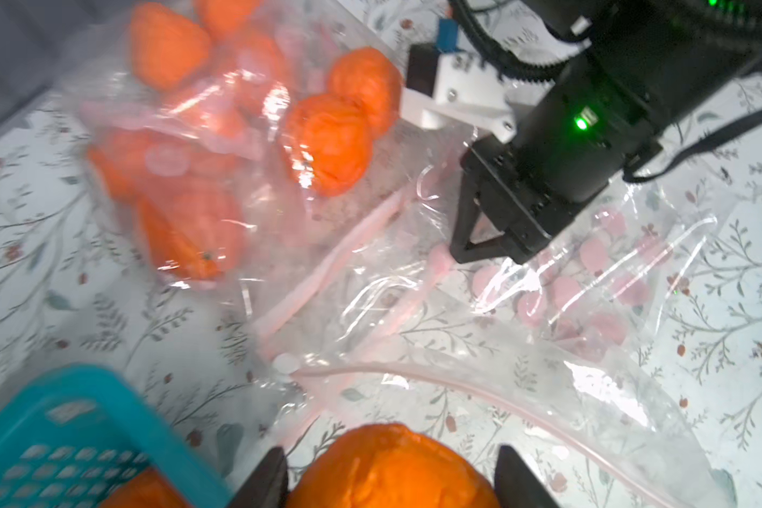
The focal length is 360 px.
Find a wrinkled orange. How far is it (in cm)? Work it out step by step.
Pixel: (326, 131)
Opposite edges: (286, 159), (370, 129)
Apparent size = √((370 − 286)² + (159 − 129)²) = 89 px
Actual size ≈ 6.8 cm
Distance from the camera = focal length × actual size ÷ apparent size = 360 × 6.8 ÷ 89 = 27.5 cm
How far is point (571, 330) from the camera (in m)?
0.285
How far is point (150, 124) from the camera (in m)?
0.258
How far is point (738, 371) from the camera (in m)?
0.274
